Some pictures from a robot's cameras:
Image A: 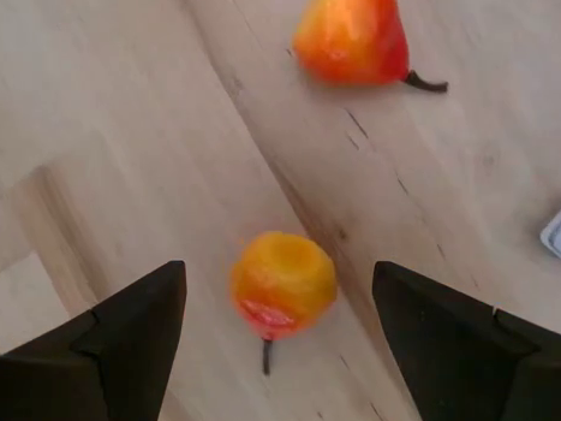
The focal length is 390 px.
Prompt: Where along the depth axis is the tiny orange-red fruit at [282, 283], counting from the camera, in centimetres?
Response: around 10.7 centimetres

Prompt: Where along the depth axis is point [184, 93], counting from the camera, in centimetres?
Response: around 12.9 centimetres

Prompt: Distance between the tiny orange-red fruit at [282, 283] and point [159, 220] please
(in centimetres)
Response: around 5.2 centimetres

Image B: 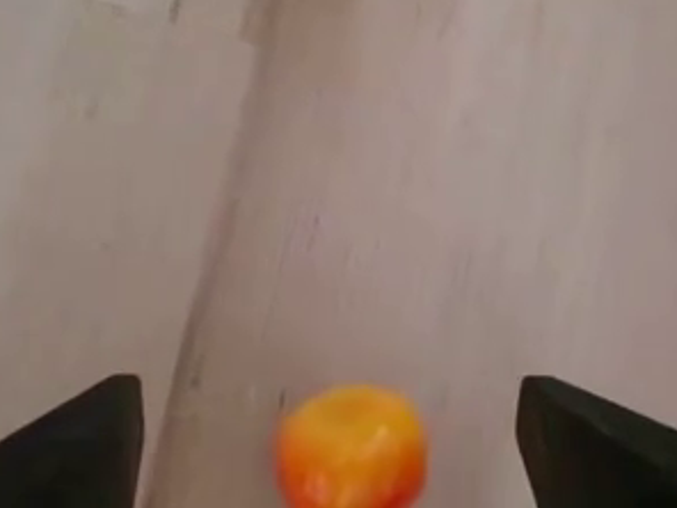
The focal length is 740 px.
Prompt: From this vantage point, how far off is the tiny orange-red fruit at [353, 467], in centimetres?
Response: around 13.5 centimetres

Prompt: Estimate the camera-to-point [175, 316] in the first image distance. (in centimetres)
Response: around 9.4 centimetres

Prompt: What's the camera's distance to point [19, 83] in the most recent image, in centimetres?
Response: around 16.1 centimetres

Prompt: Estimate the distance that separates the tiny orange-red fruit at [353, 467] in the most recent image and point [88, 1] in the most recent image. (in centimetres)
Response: around 11.9 centimetres

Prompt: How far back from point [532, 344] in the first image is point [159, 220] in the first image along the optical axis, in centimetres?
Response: around 6.6 centimetres

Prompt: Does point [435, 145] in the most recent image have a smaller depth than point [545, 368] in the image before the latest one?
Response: no

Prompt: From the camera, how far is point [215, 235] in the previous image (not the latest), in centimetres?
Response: around 13.0 centimetres

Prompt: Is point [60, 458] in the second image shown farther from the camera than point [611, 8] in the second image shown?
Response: no

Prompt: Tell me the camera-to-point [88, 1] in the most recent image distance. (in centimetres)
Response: around 16.7 centimetres

